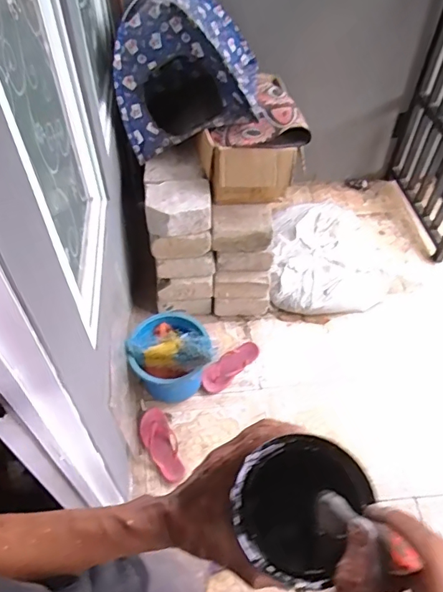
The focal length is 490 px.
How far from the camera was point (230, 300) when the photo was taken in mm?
1717

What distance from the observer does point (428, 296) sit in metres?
1.839

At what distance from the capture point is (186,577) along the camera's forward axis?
66.7 centimetres

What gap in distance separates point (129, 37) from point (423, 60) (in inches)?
42.32

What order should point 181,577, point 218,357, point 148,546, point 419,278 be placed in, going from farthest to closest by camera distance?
1. point 419,278
2. point 218,357
3. point 181,577
4. point 148,546

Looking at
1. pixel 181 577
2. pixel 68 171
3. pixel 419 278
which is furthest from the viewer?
pixel 419 278

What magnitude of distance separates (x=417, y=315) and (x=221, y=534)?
1.593 meters

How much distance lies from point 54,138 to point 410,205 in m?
1.637

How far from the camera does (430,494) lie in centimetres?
147.5

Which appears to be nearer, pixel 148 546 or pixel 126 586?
pixel 148 546

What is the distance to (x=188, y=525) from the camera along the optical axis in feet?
1.347

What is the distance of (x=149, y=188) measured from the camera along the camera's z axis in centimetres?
148.3

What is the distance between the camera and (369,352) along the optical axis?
5.722ft

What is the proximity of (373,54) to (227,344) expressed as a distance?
50.01 inches

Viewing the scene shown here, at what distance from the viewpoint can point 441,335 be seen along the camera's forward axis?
1794mm

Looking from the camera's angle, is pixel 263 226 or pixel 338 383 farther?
pixel 338 383

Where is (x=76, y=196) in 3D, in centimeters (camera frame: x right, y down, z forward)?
(-31.8, -21.7, 105.9)

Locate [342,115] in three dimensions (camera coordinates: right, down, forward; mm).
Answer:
(517, -775, 2103)

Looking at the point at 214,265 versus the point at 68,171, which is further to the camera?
the point at 214,265

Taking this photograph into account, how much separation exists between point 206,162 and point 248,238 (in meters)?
0.276

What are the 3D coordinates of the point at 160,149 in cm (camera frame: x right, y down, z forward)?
(-19.6, -46.9, 155.8)

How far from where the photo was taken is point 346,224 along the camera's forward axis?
75.33 inches

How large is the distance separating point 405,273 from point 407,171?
50.1cm
